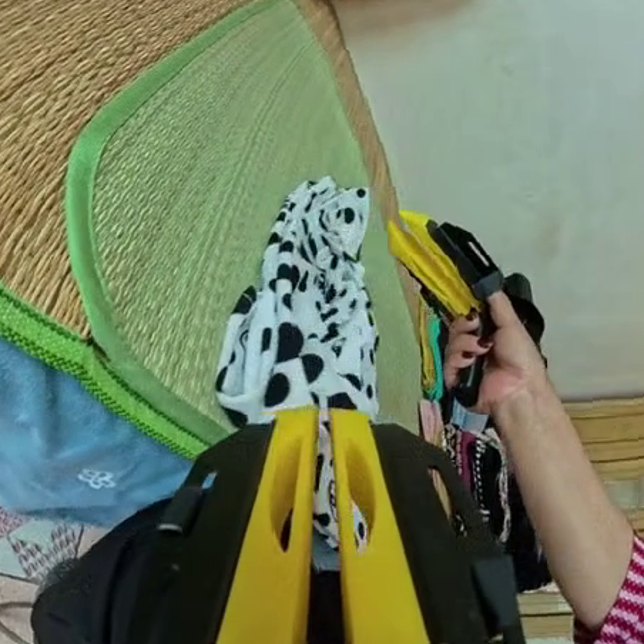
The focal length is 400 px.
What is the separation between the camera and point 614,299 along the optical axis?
1.678 m

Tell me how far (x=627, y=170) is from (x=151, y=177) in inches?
64.20

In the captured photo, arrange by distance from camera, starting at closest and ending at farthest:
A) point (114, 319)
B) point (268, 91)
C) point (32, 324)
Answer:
point (32, 324)
point (114, 319)
point (268, 91)

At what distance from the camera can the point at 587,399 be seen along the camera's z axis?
7.695ft

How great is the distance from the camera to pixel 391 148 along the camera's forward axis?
4.490 ft

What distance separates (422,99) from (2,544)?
164.9 centimetres

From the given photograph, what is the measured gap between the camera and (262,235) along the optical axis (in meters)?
0.426

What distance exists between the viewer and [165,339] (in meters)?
0.246

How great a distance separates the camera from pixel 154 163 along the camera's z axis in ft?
0.879

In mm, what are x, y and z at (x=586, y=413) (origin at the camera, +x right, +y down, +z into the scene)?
(1756, 515, 2250)

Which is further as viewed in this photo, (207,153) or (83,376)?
(207,153)

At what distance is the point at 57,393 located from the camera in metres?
0.179

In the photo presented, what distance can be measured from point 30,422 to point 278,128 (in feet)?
1.596

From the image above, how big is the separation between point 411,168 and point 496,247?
0.505 m

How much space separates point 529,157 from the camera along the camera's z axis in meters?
1.285

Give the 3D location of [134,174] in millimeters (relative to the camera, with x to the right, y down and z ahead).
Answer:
(-121, -102, 245)

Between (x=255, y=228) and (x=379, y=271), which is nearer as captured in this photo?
(x=255, y=228)

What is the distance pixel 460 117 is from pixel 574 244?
2.439 ft

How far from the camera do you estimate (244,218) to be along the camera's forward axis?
1.298 feet

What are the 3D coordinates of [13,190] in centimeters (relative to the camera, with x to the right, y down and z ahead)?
(-14.7, -7.3, 15.9)

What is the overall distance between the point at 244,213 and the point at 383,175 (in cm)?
101.9

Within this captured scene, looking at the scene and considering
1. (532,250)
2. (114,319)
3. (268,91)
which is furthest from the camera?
(532,250)

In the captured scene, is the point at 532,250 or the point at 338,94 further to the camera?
the point at 532,250
